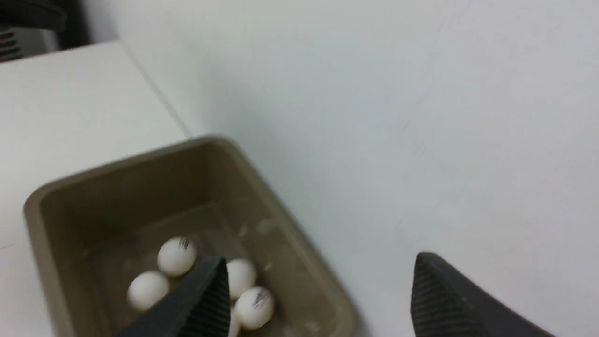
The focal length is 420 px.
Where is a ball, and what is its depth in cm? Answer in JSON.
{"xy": [175, 260], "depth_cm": 47.2}
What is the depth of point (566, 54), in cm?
18.7
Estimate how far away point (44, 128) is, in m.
0.636
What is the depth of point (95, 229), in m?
0.491
